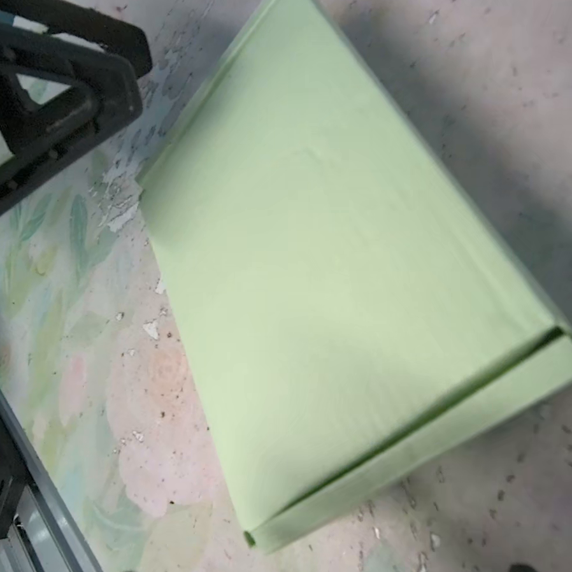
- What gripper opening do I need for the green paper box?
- 9.8 cm.
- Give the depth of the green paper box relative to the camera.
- 11.0 cm.
